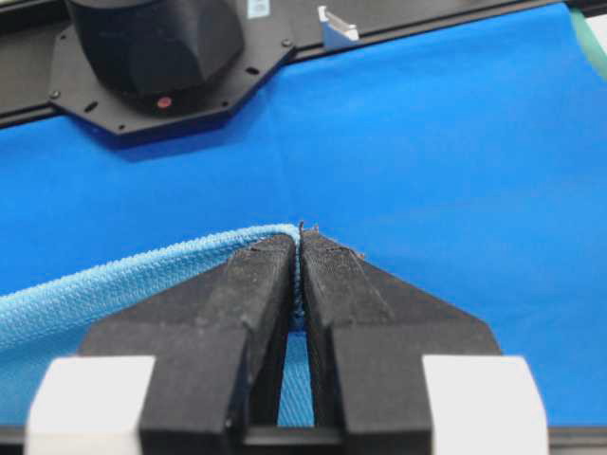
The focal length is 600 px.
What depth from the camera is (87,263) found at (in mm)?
411

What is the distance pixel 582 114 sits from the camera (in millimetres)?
427

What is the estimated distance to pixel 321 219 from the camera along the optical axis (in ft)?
1.328

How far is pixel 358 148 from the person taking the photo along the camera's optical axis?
438 mm

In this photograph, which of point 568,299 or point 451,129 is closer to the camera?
point 568,299

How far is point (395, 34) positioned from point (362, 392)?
455mm

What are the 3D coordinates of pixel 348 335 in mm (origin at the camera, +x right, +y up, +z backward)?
(8, -17, -91)

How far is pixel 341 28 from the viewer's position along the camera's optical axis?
19.14 inches

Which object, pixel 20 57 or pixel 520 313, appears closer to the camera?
pixel 520 313

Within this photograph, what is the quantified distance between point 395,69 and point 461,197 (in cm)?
13.6

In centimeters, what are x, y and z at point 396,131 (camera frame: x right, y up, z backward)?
(7.6, 6.8, -44.3)

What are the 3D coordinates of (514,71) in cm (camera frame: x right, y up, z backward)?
(17.0, 11.7, -46.1)

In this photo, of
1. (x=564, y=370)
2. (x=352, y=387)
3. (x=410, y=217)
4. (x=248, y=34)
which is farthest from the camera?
(x=248, y=34)

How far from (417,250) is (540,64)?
195 millimetres

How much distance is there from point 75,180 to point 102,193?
1.17 inches

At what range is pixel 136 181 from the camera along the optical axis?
0.450 metres

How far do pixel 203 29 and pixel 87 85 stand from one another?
0.388 ft

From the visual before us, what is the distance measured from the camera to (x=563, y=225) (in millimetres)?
376

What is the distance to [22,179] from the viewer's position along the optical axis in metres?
0.468

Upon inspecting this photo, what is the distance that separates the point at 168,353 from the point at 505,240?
0.324 metres

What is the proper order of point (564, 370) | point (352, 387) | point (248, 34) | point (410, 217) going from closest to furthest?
point (352, 387) → point (564, 370) → point (410, 217) → point (248, 34)

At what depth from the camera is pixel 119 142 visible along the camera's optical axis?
0.477 meters

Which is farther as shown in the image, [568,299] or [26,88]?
[26,88]
